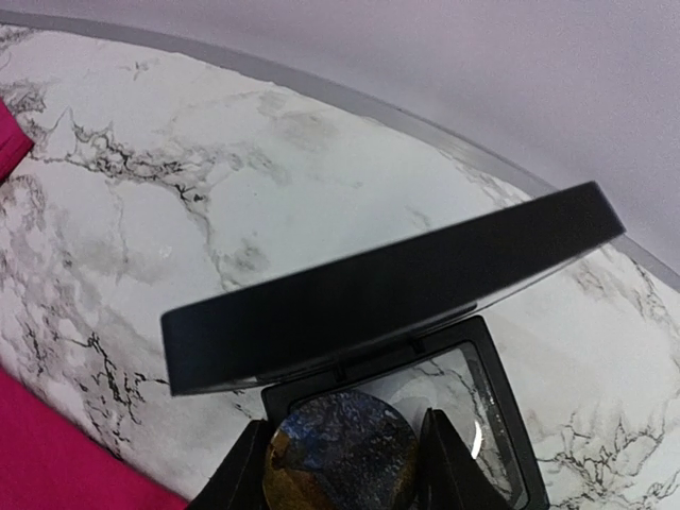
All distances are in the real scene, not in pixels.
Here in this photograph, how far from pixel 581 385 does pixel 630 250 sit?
2.73 inches

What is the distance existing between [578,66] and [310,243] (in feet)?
0.38

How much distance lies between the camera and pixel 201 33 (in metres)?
0.18

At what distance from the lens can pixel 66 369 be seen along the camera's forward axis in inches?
4.11

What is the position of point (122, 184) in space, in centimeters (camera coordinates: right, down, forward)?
(-8.8, -2.9, 13.6)

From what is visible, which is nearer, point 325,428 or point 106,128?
point 325,428

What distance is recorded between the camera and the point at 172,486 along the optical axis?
0.09 meters

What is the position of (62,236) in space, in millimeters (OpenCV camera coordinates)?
(-114, -7, 126)

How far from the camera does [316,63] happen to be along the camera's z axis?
0.530 feet

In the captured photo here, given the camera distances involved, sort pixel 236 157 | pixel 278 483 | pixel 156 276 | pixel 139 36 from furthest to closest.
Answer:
pixel 139 36, pixel 236 157, pixel 156 276, pixel 278 483

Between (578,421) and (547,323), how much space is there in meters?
0.04

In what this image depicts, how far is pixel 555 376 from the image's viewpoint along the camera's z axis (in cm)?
10.6

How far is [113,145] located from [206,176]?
57 mm

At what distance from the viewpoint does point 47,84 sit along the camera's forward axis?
17.0 centimetres

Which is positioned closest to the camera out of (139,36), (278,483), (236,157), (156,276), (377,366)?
(278,483)

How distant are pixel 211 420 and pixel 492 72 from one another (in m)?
0.16

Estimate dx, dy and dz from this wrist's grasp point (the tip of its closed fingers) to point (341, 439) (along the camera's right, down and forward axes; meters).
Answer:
(0.001, -0.007, -0.014)

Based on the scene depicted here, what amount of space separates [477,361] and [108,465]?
0.12m

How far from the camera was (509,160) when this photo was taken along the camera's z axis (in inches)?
5.60

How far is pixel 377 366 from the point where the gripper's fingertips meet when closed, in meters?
0.02

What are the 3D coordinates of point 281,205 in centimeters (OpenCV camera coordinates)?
(-1.8, -1.7, 13.1)

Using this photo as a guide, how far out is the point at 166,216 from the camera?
0.425 feet

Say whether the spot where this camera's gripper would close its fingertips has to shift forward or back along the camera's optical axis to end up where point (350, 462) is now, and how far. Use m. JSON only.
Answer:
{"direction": "back", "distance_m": 0.017}

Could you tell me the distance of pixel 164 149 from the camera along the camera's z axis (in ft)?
0.47

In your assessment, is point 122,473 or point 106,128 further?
point 106,128

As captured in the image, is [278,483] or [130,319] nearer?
[278,483]

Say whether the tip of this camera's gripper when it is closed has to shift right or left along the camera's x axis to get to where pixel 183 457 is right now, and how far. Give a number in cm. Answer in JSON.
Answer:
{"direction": "left", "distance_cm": 4.7}
